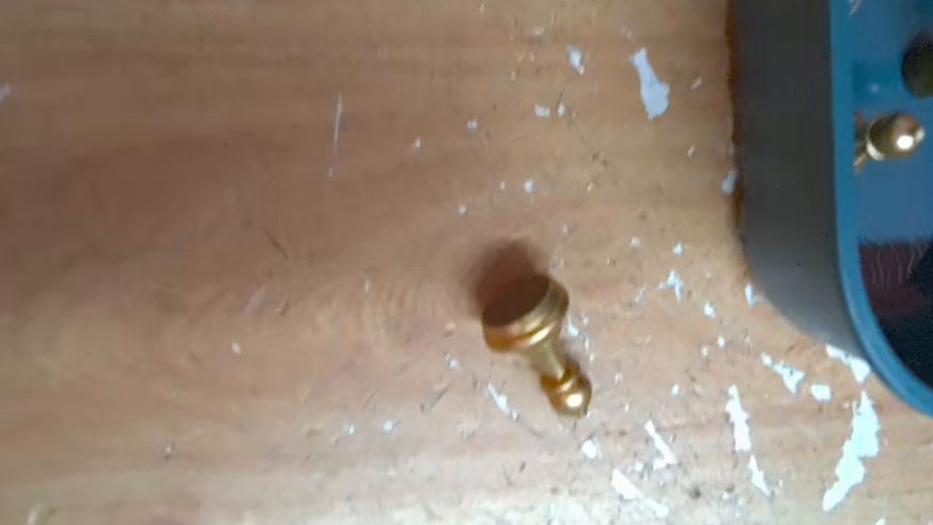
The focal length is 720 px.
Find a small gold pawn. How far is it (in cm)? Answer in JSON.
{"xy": [525, 313], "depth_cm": 18.9}
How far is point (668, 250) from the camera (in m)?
0.23
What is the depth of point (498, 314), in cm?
19.4
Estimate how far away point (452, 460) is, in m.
0.20
